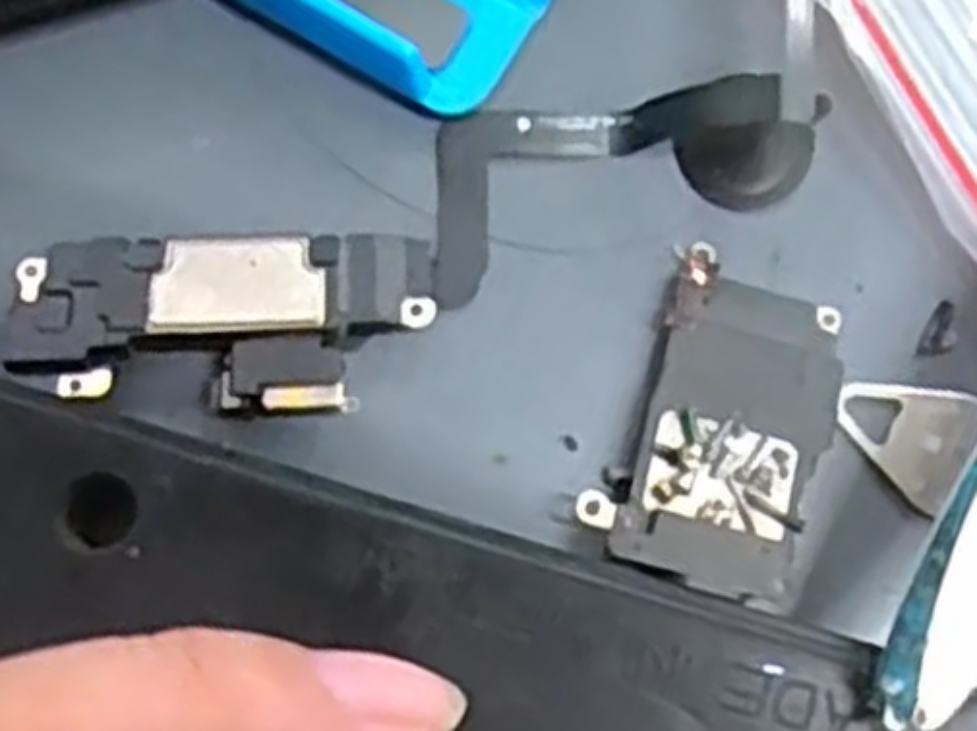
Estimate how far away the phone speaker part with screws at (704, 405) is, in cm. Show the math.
Opposite edges: (807, 301), (682, 583)
True size ≈ 3.2 cm
Size in pixels = √((807 - 682)² + (583 - 301)²) = 308 px
Focal length ≈ 1370 px
Depth = focal length · true size / size in pixels = 1370 · 3.2 / 308 = 14.2 cm
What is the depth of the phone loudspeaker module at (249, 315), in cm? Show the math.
Opposite edges: (8, 318), (436, 318)
True size ≈ 4.5 cm
Size in pixels = 436 - 8 = 428 px
Depth = focal length · true size / size in pixels = 1370 · 4.5 / 428 = 14.4 cm
